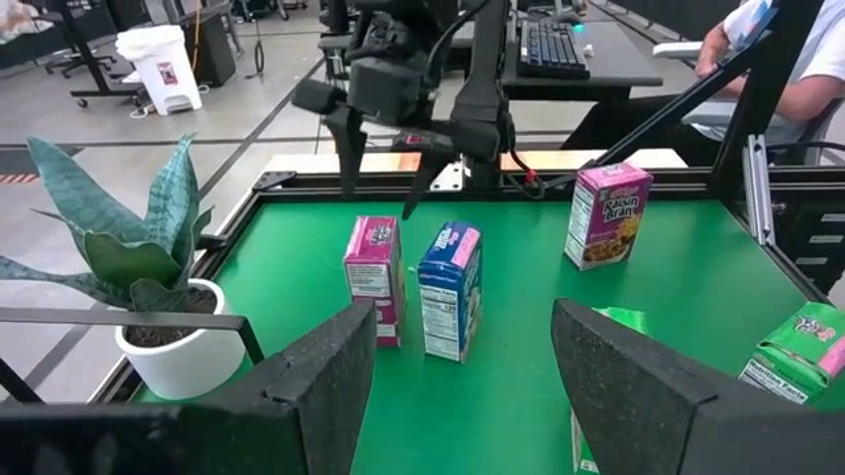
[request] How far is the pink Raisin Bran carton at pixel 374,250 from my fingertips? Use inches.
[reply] 11 inches.
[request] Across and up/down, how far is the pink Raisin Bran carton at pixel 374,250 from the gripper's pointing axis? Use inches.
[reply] Left by 2 inches, down by 3 inches.
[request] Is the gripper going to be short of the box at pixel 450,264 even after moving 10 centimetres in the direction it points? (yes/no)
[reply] Yes.
